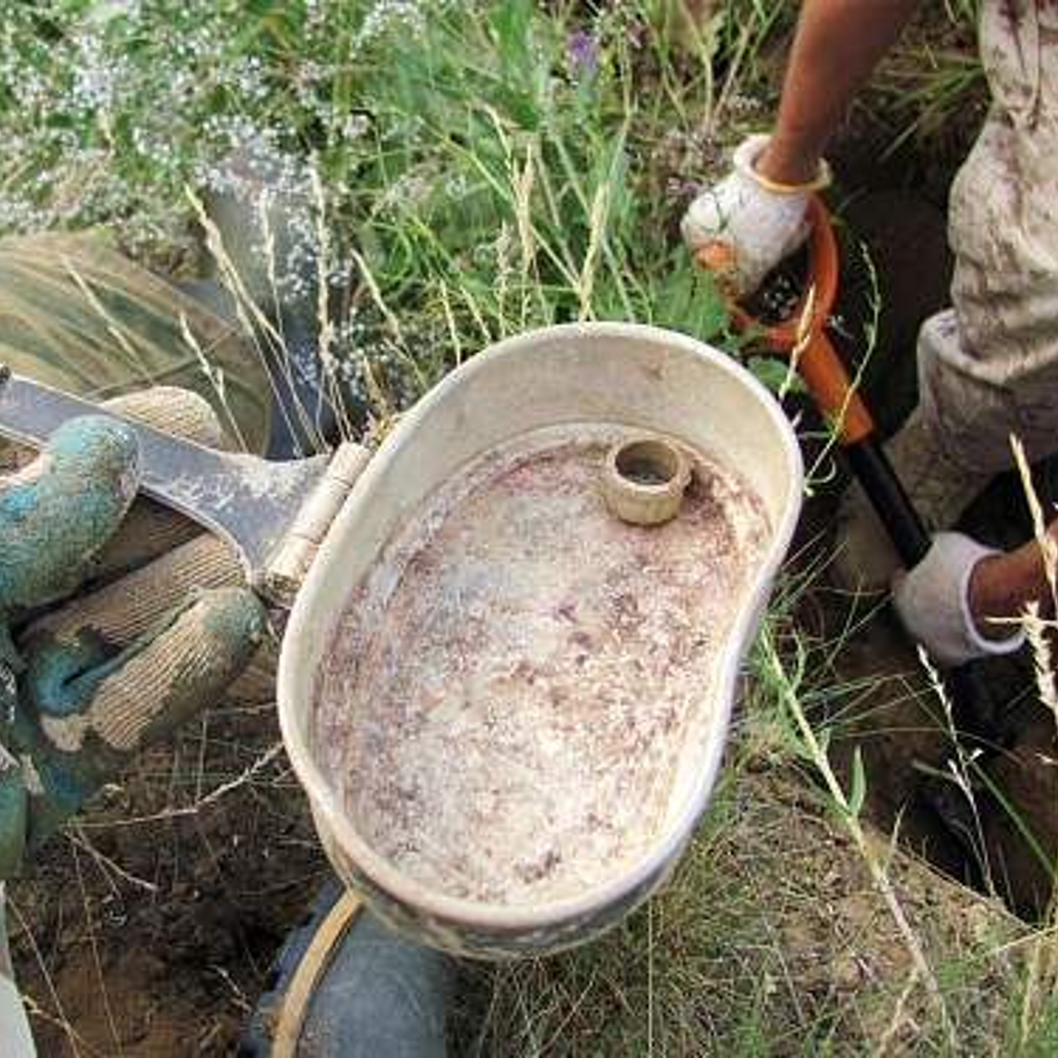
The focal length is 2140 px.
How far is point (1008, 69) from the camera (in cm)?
148.0
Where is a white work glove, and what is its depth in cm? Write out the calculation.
Position in the image: (749, 221)
Edge pixels: (715, 269), (822, 165)
Span in the image = √((822 − 715)² + (269 − 165)²) = 149 px
True span ≈ 10.4 cm
Depth = focal length × true span / span in the image = 2140 × 10.4 / 149 = 149.4 cm
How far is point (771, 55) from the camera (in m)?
1.648
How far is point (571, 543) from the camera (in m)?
1.146
